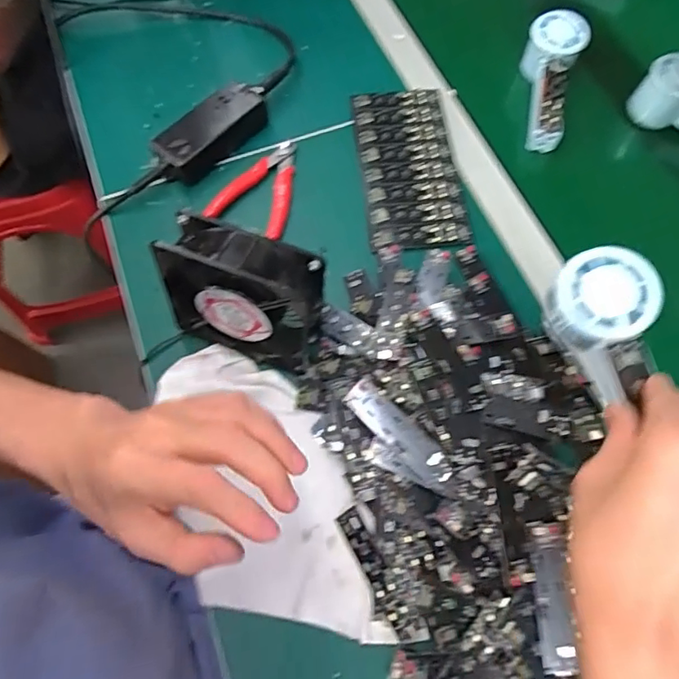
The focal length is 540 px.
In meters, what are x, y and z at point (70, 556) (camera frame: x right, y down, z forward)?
(-0.214, 0.170, 0.466)

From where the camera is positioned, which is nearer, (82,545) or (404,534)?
(404,534)

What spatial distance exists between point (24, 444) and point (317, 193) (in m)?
0.32

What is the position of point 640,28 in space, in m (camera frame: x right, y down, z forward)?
(0.424, -0.438, 0.693)

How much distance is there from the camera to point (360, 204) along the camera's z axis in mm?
522

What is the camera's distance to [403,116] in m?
0.56

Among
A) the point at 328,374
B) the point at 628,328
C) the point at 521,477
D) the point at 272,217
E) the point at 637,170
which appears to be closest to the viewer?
the point at 628,328

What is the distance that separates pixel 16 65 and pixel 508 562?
2.808 feet

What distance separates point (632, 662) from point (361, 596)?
21.7cm

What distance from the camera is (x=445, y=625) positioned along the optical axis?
39.7cm

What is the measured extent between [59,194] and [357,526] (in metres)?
0.81

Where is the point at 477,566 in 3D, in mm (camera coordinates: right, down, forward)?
(99, 159, 397)

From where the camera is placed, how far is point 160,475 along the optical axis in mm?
289

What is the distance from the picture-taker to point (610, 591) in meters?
0.24

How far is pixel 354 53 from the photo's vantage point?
0.59 meters

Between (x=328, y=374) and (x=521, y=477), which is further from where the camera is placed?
(x=328, y=374)

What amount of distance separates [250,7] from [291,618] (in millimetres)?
649

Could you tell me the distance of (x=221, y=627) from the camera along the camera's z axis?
0.41 metres

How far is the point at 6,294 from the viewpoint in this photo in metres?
1.08

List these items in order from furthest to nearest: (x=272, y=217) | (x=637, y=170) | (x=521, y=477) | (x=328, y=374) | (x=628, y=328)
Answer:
1. (x=637, y=170)
2. (x=272, y=217)
3. (x=328, y=374)
4. (x=521, y=477)
5. (x=628, y=328)

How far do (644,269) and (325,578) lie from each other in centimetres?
30.5

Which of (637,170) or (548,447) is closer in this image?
(548,447)

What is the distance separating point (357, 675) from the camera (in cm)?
39.7
